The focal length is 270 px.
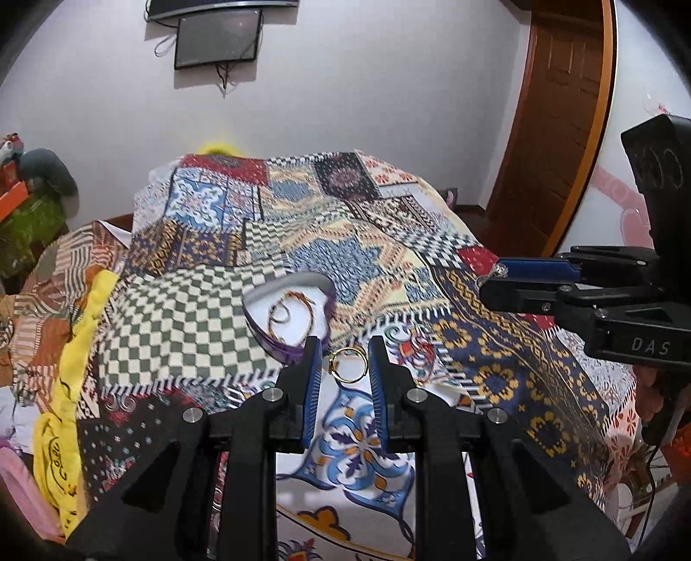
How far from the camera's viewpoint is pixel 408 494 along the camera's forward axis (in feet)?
0.410

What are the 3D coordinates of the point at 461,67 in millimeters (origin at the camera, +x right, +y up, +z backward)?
(770, 1405, -1227)

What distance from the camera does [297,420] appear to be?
0.071 metres

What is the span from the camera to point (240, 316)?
0.927 feet

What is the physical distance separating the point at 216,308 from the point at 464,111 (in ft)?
6.447

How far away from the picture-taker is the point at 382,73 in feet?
3.807

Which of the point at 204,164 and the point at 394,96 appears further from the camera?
the point at 394,96

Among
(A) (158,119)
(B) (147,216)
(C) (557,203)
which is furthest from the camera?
(C) (557,203)

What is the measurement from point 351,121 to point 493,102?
1203 millimetres

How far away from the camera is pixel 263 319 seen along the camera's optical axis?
0.257m

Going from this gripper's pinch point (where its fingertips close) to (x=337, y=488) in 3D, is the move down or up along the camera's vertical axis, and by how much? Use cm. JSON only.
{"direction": "down", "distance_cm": 10.4}

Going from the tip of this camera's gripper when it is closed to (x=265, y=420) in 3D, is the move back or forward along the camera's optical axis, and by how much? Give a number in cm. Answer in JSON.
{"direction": "back", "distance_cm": 6.3}

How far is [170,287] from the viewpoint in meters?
0.288

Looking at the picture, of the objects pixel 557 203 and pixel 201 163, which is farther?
pixel 557 203

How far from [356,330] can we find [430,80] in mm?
1703

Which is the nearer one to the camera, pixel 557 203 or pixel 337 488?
pixel 337 488

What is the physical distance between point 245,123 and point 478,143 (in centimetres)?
167.2

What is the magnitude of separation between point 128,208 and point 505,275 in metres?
1.672

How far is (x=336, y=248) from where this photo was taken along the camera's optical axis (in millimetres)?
381

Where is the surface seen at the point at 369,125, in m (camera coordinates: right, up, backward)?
(0.134, 0.892, -1.368)

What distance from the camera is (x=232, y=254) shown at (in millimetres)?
404

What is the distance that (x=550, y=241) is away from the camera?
3.252 ft

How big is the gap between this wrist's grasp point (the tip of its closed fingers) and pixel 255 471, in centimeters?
8.6

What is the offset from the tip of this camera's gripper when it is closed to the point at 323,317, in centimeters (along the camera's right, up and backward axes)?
(-2.2, -0.4, -12.8)

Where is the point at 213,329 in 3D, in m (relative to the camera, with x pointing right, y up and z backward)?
(-0.147, -0.057, -0.265)

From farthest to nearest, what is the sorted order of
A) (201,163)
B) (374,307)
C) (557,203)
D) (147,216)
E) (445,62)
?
(557,203), (445,62), (201,163), (147,216), (374,307)

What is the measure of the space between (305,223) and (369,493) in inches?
16.34
